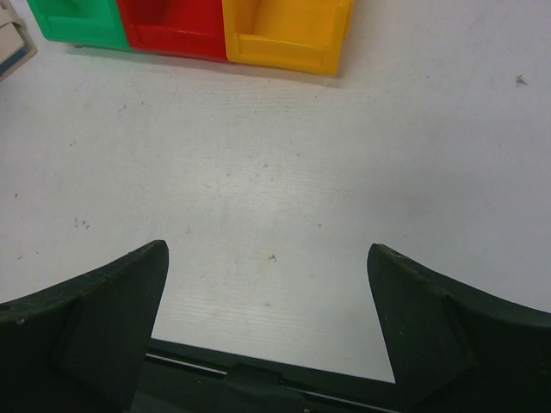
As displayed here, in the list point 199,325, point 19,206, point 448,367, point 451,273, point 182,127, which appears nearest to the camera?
point 448,367

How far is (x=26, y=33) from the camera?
0.456 metres

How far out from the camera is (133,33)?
0.375 m

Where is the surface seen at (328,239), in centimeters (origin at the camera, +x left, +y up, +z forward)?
(-5.8, -3.6, 35.8)

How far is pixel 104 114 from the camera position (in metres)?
0.421

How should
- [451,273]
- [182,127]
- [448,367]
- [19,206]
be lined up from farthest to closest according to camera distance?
[19,206]
[182,127]
[451,273]
[448,367]

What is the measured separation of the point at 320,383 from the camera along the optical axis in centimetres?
34.8

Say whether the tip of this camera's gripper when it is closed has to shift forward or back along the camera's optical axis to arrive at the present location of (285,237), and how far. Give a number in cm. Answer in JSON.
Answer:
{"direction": "forward", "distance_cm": 21.6}

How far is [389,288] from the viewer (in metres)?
0.120

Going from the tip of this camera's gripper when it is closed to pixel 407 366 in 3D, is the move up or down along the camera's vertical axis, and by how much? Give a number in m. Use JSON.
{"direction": "down", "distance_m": 0.032}

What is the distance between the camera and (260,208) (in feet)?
1.226

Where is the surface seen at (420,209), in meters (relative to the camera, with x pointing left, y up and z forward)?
(-0.150, -0.004, 0.345)

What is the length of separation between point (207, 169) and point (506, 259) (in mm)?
324

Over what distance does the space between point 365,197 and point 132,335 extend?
0.947 feet

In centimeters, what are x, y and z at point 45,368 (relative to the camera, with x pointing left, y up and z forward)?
(4.6, -3.3, 6.8)

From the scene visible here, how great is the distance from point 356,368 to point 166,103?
1.195ft

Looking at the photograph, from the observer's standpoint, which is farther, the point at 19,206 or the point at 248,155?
the point at 19,206

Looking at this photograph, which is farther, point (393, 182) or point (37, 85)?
point (37, 85)

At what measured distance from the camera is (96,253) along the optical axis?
40.2cm

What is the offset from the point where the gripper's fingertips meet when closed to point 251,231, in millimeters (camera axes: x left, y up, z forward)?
(21, -9, 223)

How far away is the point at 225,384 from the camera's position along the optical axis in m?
0.360

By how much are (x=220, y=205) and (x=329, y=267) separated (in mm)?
137

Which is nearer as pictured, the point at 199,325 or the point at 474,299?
the point at 474,299

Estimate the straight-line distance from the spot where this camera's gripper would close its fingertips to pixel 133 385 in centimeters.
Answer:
7.1

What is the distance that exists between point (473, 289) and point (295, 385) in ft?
1.024

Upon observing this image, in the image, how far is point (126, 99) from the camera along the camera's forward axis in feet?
1.371

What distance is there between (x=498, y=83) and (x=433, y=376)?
14.27 inches
